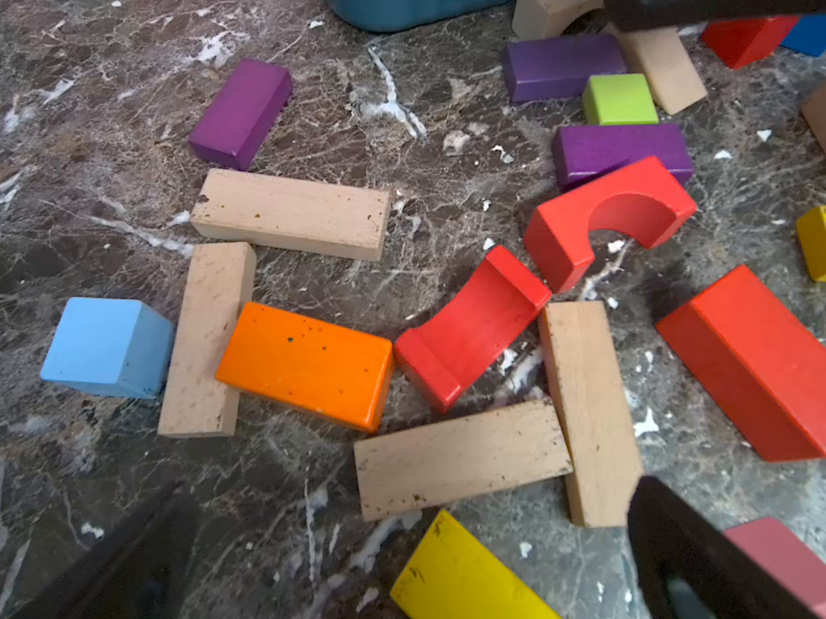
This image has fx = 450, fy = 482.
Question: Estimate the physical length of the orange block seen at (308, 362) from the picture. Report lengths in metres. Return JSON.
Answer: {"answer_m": 0.061}

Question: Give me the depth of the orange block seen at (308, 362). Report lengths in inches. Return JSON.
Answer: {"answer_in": 6.3}

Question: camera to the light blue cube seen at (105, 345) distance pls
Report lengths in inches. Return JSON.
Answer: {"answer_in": 6.4}

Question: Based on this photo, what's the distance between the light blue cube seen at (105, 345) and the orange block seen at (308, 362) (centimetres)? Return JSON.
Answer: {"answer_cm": 7.5}

